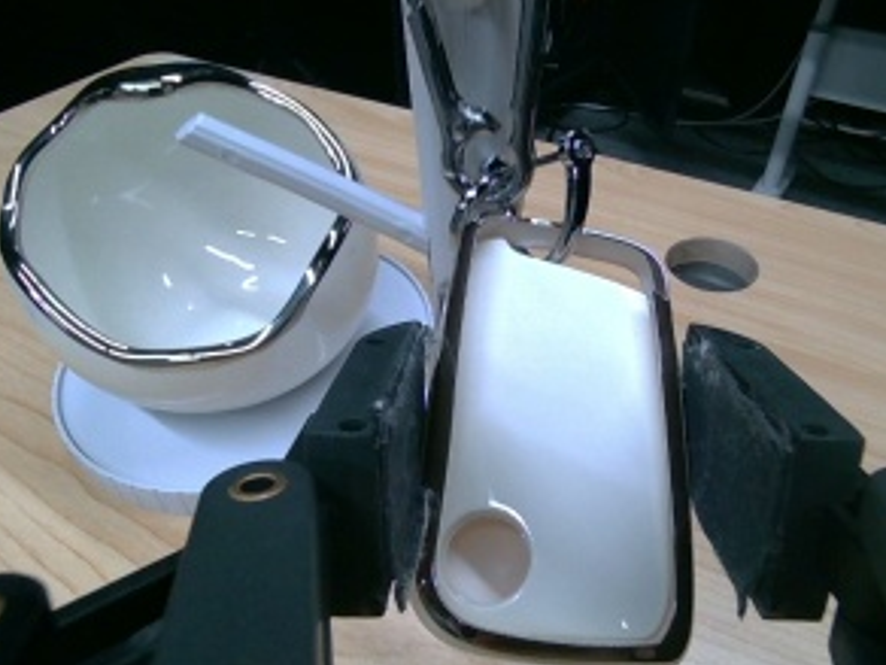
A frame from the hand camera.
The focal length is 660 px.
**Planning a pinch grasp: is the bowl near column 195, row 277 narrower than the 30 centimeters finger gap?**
Yes.

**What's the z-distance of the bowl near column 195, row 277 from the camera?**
29.7 centimeters.

